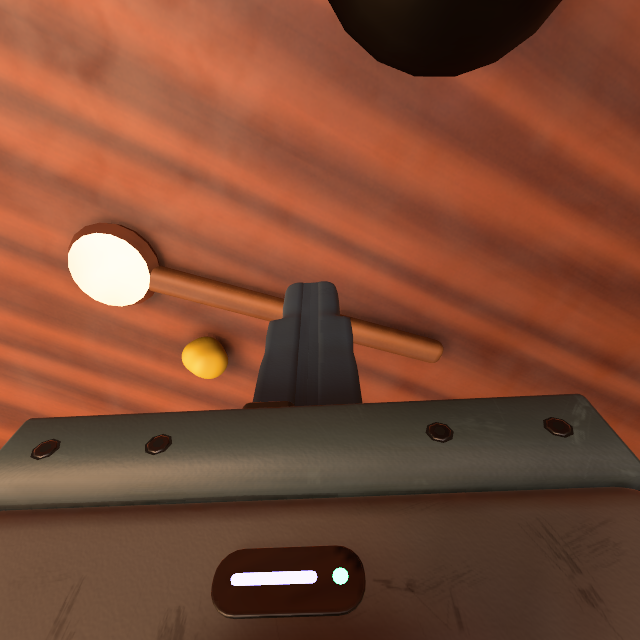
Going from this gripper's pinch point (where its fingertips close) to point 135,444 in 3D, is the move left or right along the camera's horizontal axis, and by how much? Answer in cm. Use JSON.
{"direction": "left", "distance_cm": 3.0}

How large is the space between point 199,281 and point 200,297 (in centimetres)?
1.1

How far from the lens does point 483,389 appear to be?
327 millimetres

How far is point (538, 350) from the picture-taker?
12.11 inches

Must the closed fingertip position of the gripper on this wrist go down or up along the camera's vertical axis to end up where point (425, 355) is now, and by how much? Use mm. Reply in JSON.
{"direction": "down", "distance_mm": 33}

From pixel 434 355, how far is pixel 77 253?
0.252 m

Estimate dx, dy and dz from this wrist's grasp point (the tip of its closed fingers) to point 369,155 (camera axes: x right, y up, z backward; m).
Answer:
(0.033, 0.091, -0.072)

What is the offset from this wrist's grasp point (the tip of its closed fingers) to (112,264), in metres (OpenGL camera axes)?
(-0.131, 0.029, -0.091)

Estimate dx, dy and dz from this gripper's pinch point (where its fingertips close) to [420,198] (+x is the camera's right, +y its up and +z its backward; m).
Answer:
(0.066, 0.070, -0.084)

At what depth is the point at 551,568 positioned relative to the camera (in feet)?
0.161

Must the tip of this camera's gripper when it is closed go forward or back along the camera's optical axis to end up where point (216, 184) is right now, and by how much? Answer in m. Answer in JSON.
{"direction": "forward", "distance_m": 0.080}

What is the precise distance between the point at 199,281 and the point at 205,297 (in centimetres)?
1.1

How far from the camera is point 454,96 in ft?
0.721

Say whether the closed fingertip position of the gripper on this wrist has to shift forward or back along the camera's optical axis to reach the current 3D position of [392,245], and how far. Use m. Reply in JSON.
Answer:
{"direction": "forward", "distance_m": 0.100}

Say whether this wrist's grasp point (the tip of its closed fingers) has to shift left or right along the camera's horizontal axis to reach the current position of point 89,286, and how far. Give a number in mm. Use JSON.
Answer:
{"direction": "left", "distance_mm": 151}

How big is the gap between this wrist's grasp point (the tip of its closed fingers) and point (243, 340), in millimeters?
151

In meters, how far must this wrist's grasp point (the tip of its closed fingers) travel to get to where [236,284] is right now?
0.128

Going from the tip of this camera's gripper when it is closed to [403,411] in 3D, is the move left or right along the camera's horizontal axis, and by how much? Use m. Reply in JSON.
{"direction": "right", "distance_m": 0.019}

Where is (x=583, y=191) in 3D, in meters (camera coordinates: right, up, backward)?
(0.165, 0.080, -0.246)

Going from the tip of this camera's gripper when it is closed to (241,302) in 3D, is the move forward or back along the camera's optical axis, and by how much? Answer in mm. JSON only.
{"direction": "forward", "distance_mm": 106}
